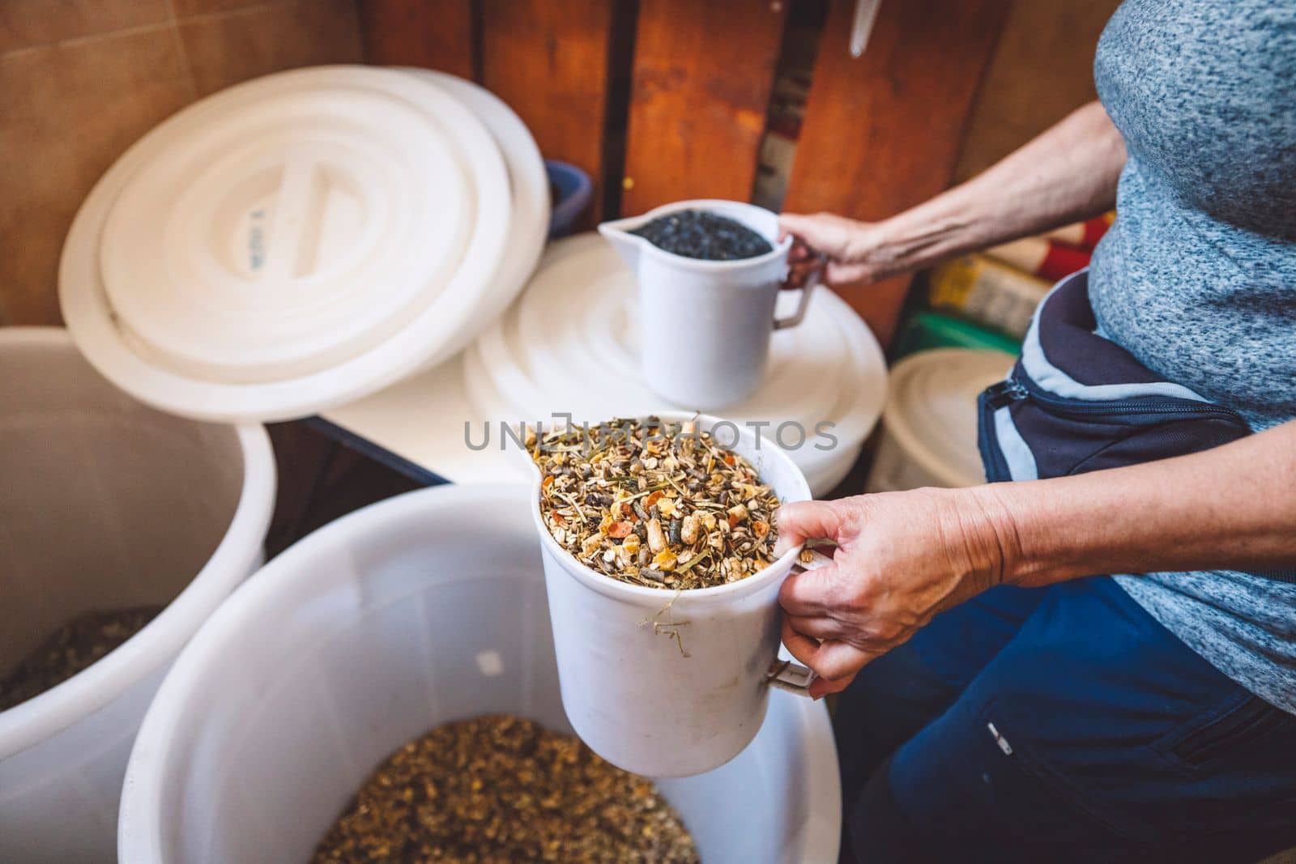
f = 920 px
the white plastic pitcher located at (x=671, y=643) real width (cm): 21.0
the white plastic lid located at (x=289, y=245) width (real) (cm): 43.9
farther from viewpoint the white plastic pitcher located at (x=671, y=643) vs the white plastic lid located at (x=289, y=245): white plastic lid
